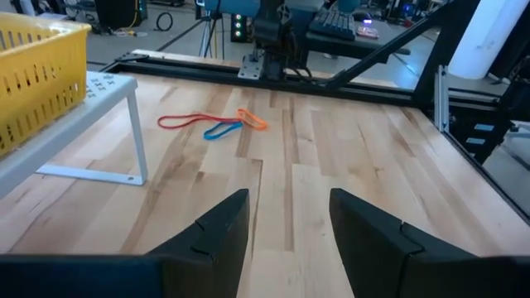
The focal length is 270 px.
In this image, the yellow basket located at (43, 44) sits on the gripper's left.
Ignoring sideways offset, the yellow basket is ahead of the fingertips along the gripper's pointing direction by 77 mm.
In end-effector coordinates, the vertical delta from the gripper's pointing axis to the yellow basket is 62 mm up.
